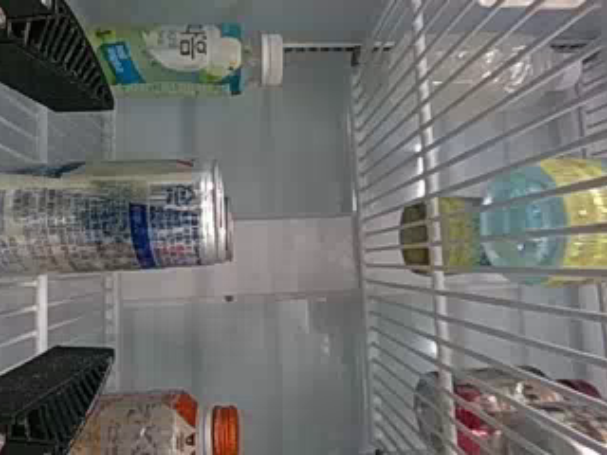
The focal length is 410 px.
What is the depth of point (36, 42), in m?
0.128
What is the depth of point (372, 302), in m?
0.449
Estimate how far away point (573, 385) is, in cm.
31.7
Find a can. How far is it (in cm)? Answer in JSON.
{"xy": [122, 215], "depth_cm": 17.9}
